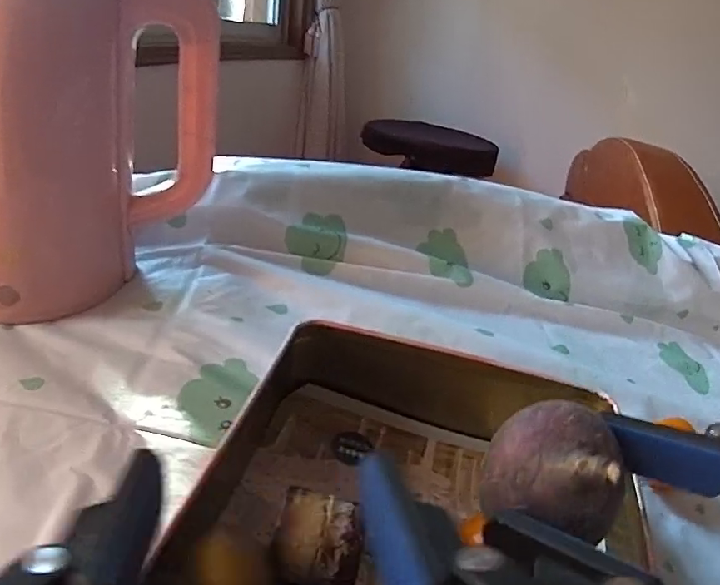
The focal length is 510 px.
Q: I want the one farther from the camera, the spot at pixel column 132, row 542 or the spot at pixel column 493, row 537.
(A) the spot at pixel column 132, row 542 (B) the spot at pixel column 493, row 537
A: B
Q: If you measured straight from the spot at pixel column 589, row 339 to the spot at pixel column 293, row 359 with a ruler, what would you get?
(A) 0.233 m (B) 1.125 m (C) 0.106 m (D) 0.512 m
A: A
Q: What's the distance from my viewpoint to the spot at pixel column 375, row 71?
(A) 2.374 m (B) 1.157 m
A: A
Q: Tell me the distance from the viewpoint to the spot at pixel column 235, row 302.
(A) 0.305 m (B) 0.174 m
A: A
Q: I'd like the distance from the camera to the spot at pixel column 589, row 339.
(A) 0.701 m (B) 0.342 m
A: B
Q: Which one is more distant from the lens: the spot at pixel column 76, row 166 or the spot at pixel column 293, row 359?
(A) the spot at pixel column 293, row 359 (B) the spot at pixel column 76, row 166
A: B
